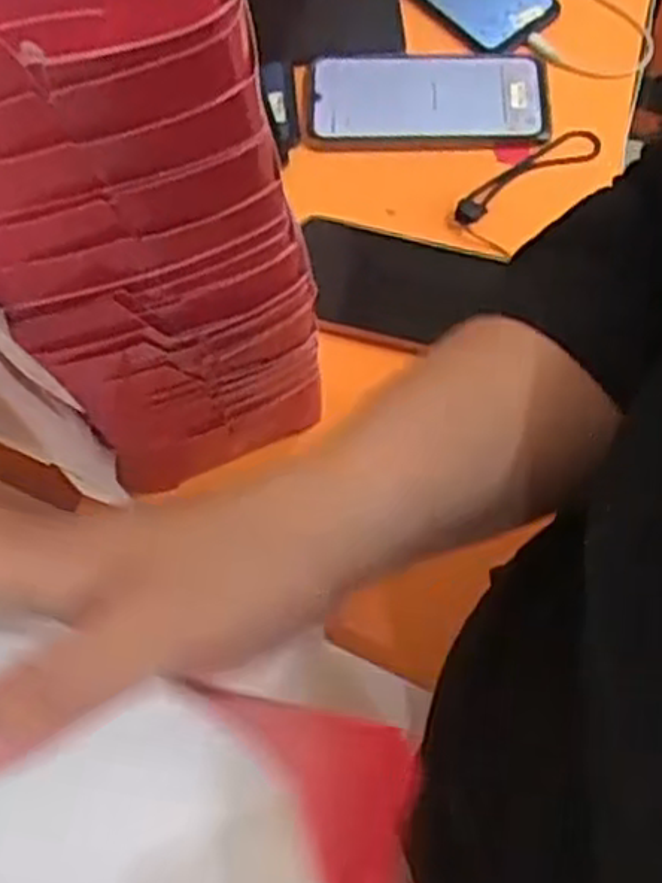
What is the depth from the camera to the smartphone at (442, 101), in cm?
69.0
